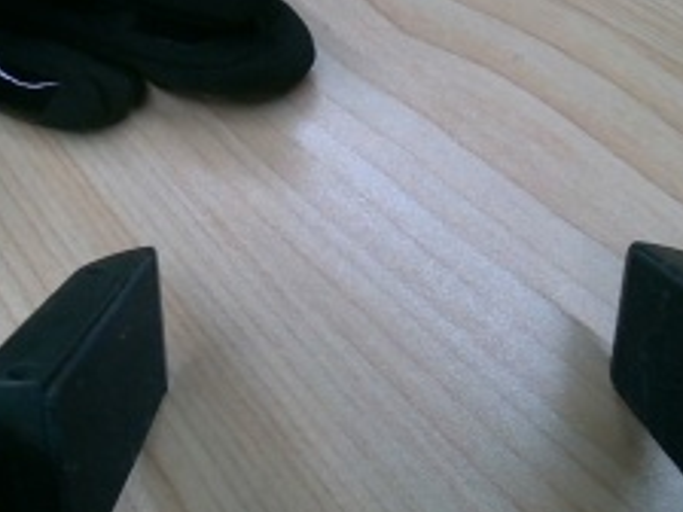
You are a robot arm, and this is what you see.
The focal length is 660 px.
[request] what's the real distance the surface at (586, 1) to the surface at (245, 77)
Round it.
[reply] 8 centimetres
[request] dist the surface at (105, 89) to the surface at (199, 257)? Round it.
[reply] 4 centimetres
[request] Tell me the distance from the camera to the surface at (410, 284). Round it.
[reply] 11 centimetres
[request] Please tell me the depth of the surface at (80, 434) as seen from the camera. Round it.
[reply] 6 centimetres
[request] Say whether the surface at (105, 89) is located less than 8 centimetres from the camera that shot this. Reply YES or NO.
[reply] NO
[request] What is the depth value of the surface at (245, 77)? Round it.
[reply] 12 centimetres
[request] Between the surface at (586, 1) and the surface at (199, 257), which is further from where the shot was taken?
[reply] the surface at (586, 1)
